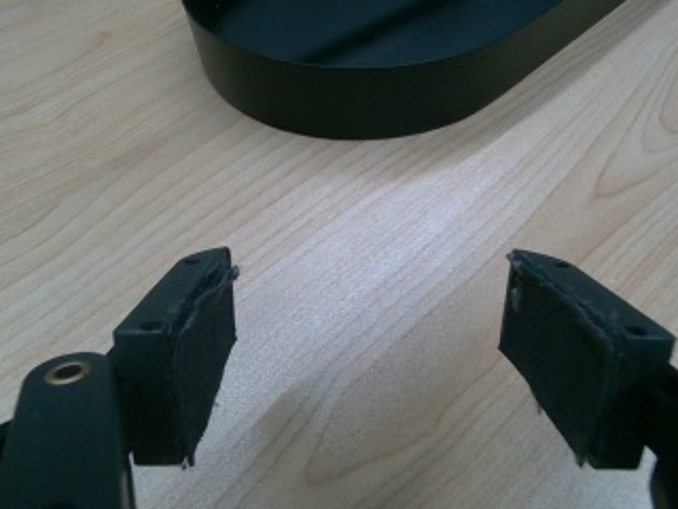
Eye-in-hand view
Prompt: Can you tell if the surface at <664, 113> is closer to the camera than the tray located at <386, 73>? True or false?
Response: false

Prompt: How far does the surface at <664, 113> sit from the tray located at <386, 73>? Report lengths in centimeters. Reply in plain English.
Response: Taking depth into account, the tray located at <386, 73> and the surface at <664, 113> are 11.1 cm apart.

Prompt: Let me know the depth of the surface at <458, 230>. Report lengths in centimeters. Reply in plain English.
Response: The depth of the surface at <458, 230> is 15.0 cm.

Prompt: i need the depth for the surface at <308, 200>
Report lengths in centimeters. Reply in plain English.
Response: The surface at <308, 200> is at a depth of 15.9 cm.

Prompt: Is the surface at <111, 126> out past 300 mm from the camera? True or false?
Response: false

